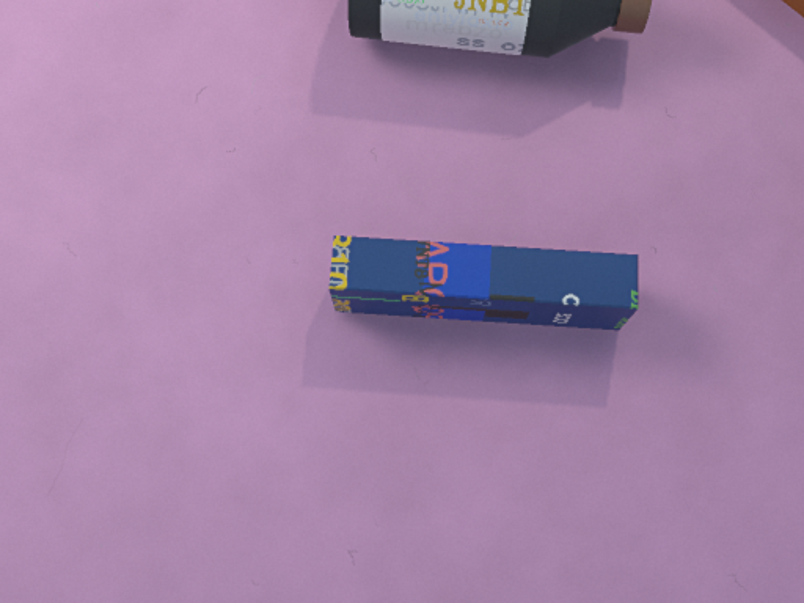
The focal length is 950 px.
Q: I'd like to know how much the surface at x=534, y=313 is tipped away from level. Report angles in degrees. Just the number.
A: 90
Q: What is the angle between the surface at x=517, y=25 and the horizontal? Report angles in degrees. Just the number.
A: 67
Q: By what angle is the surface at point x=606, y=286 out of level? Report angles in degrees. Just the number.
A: 0
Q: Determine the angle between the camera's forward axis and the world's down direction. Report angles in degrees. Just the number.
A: 15
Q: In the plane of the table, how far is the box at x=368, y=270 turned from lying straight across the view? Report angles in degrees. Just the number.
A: 4
